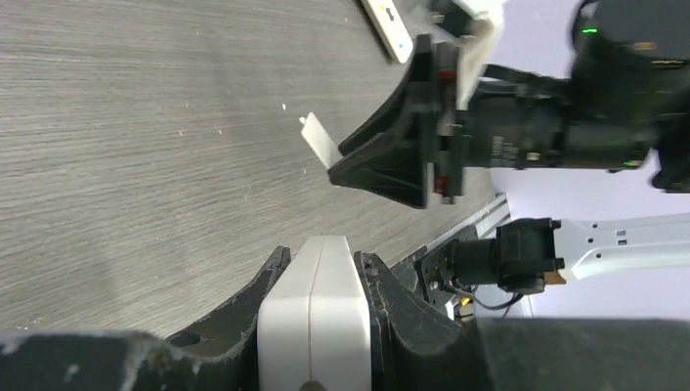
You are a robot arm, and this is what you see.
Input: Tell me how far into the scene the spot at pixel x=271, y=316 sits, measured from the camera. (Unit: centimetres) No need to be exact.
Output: approx. 7 centimetres
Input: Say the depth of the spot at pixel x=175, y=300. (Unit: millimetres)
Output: approx. 277 millimetres
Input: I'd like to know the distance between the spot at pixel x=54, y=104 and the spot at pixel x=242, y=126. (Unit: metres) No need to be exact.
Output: approx. 0.14 metres
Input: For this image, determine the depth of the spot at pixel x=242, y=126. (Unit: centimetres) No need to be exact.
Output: approx. 35 centimetres
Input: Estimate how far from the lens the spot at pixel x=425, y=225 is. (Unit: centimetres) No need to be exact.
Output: approx. 57 centimetres
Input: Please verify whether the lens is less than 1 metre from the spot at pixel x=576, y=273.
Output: yes
